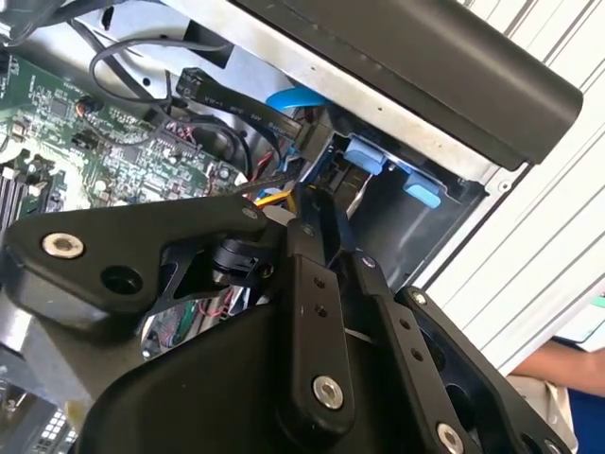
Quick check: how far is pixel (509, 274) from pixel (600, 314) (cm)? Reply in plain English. Looks like 27.9 centimeters.
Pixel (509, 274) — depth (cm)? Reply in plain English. 38.1 centimeters, roughly.
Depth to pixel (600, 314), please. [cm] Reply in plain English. 53.5 centimeters.
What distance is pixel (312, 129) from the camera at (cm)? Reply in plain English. It's about 14.1 centimeters away.
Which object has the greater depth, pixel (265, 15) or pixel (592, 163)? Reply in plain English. The farther one is pixel (592, 163).
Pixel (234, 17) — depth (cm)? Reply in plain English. I'd say 12.3 centimeters.
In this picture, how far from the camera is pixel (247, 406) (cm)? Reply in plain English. It's about 6.3 centimeters away.
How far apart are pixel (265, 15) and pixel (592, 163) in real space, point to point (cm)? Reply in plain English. Somewhere around 33.5 centimeters.
